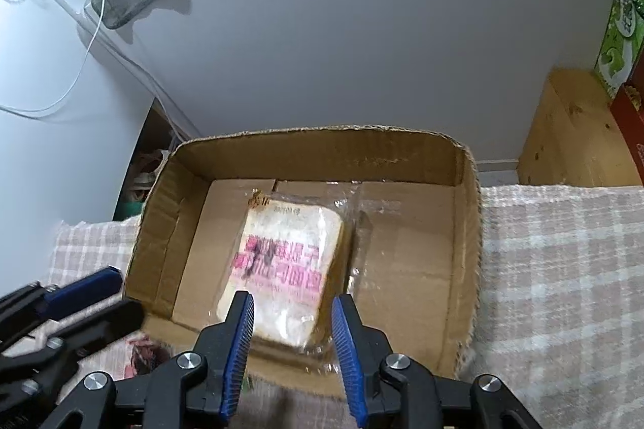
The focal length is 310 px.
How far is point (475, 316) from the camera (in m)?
0.140
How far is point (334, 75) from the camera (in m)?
0.629
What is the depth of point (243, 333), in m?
0.095
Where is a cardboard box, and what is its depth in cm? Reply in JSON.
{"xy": [415, 242], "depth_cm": 22.3}
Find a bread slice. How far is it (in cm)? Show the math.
Position in the image: (289, 248)
Edge pixels: (265, 341), (308, 204)
Apparent span = √((308 − 265)² + (341 − 204)²) = 144 px
Real span ≈ 10.4 cm
Distance = focal length × real span / apparent span = 310 × 10.4 / 144 = 22.4 cm
